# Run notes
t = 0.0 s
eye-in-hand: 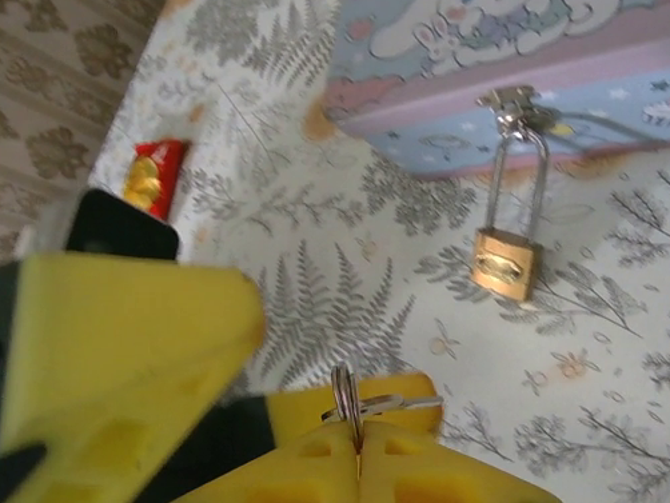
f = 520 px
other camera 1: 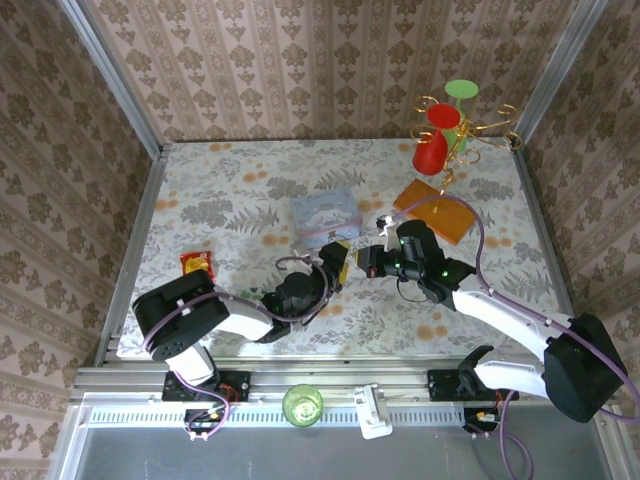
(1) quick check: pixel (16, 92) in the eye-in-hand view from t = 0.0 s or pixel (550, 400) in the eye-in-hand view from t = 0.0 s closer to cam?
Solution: pixel (550, 400) in the eye-in-hand view from t = 0.0 s
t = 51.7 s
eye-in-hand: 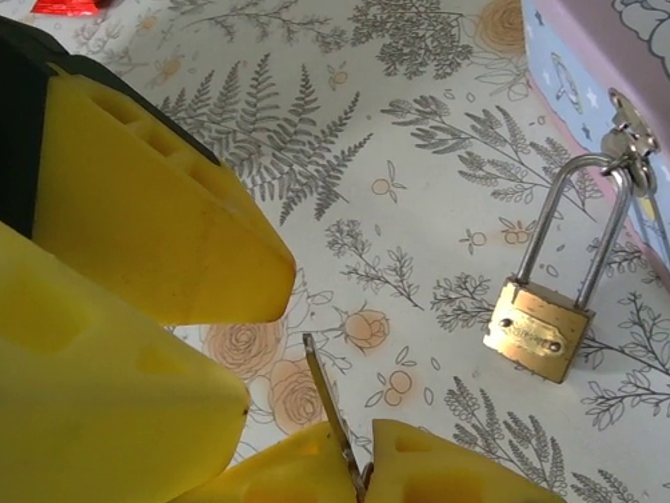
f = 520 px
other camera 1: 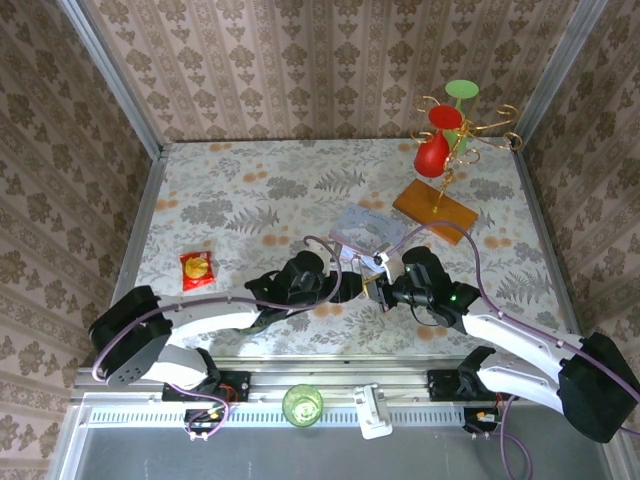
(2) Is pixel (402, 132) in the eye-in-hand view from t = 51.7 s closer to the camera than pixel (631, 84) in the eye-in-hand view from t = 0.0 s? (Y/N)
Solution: N
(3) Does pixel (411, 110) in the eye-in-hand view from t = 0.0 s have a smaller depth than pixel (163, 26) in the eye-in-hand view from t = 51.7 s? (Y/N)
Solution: Y
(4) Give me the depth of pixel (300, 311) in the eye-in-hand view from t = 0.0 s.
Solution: 323 mm
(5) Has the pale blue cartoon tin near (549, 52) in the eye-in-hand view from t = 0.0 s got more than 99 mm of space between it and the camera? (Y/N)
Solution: Y
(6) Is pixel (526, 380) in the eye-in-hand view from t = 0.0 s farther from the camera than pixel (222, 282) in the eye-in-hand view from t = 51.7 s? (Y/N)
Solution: Y
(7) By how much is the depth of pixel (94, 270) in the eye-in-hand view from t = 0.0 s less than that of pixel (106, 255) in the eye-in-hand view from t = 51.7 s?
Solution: 30 mm
